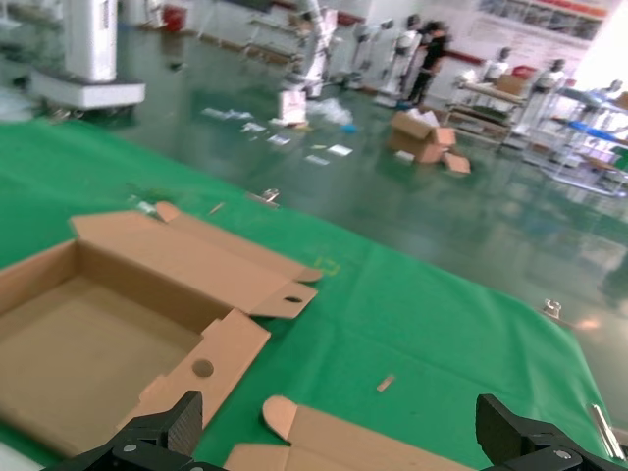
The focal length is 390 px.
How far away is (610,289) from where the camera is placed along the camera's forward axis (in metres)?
2.848

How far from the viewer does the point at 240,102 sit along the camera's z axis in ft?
14.152

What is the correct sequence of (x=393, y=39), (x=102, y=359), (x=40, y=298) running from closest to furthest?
(x=102, y=359) < (x=40, y=298) < (x=393, y=39)

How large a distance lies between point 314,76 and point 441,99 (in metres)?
2.107

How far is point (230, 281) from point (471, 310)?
0.409 m

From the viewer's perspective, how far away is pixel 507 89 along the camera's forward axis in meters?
5.481

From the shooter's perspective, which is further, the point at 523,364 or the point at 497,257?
the point at 497,257

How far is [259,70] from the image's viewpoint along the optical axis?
19.067 ft

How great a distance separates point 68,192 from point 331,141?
11.539 ft

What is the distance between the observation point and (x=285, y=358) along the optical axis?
1.496ft

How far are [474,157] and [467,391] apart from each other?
5.075 meters

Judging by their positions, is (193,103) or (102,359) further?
(193,103)

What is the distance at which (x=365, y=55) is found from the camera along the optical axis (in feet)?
19.787

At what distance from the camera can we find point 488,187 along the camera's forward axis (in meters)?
4.130

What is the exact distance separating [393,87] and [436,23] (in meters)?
1.055

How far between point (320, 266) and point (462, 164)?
4.099m

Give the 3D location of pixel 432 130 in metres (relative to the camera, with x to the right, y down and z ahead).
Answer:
(1.171, -1.091, 3.868)

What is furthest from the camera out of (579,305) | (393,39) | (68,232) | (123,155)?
(393,39)

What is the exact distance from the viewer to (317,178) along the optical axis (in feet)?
10.250

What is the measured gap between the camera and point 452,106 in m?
5.663

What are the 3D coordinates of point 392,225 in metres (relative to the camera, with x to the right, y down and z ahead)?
(0.557, -0.094, 2.793)

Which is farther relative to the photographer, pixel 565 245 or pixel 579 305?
pixel 565 245

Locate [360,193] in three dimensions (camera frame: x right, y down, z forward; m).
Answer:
(0.357, -0.356, 3.091)
